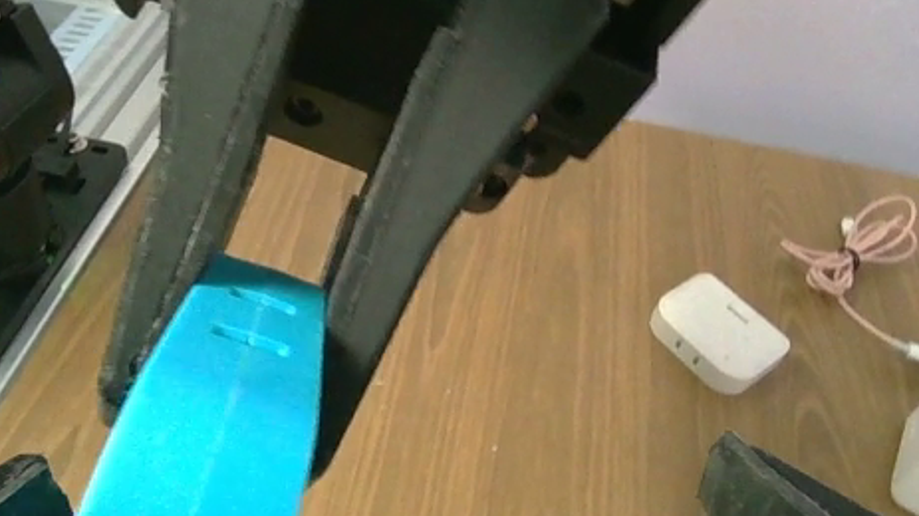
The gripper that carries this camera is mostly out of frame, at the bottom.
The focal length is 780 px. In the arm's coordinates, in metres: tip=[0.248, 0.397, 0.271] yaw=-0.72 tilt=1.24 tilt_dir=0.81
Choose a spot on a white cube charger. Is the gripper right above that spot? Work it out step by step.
White cube charger: pixel (715, 334)
Where the gripper would land: below the image
Gap right in the image ≈ 0.210 m
Gap up in the image ≈ 0.215 m
Image right, in the arm's axes = (cos(yaw), sin(yaw)) = (cos(-0.72), sin(-0.72)) = (0.752, -0.659)
Image up, in the arm's axes = (-sin(yaw), cos(yaw)) = (0.659, 0.752)
Move = gap right × image right + gap up × image up = 0.210 × (0.752, -0.659) + 0.215 × (0.659, 0.752) = (0.300, 0.023) m
Goal = tip + move = (0.248, 0.397) + (0.300, 0.023) = (0.548, 0.420) m
Length of the move = √(0.300² + 0.023²) = 0.301 m
Lined up (within 0.02 m)? 0.301 ≥ 0.02, so no
